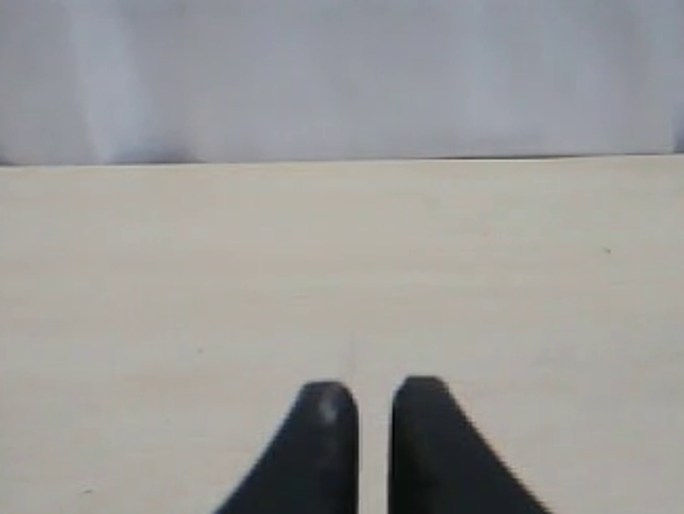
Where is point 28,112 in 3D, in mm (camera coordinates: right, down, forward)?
(-216, -100, 710)

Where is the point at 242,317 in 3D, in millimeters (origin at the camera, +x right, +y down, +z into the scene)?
(-53, 32, 546)

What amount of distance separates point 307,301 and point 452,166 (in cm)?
20.2

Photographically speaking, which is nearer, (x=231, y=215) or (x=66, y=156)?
(x=231, y=215)

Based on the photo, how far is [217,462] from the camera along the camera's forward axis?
17.47 inches

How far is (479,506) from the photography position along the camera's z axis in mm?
87

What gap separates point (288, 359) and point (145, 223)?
17.8 cm

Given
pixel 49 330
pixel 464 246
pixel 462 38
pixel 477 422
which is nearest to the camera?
pixel 477 422

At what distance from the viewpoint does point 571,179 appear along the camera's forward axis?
27.44 inches

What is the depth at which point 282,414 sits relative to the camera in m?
0.472

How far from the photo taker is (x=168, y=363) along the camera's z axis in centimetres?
50.8

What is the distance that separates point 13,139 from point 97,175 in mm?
67

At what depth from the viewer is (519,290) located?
0.567 m

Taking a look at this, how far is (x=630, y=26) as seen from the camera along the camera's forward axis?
2.239ft

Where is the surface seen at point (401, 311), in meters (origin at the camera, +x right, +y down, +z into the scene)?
(0.032, 0.029, 0.549)

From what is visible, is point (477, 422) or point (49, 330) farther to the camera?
point (49, 330)

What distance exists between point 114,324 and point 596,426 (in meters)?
0.247

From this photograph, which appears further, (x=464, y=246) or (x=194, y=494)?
(x=464, y=246)

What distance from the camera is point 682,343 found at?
0.521 meters

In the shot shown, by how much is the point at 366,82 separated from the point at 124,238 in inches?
7.80

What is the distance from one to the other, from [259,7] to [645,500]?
0.403m

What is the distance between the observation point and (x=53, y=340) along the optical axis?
0.527 m

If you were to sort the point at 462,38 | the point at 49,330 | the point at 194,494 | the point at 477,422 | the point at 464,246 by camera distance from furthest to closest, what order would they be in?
the point at 462,38 > the point at 464,246 > the point at 49,330 > the point at 477,422 > the point at 194,494
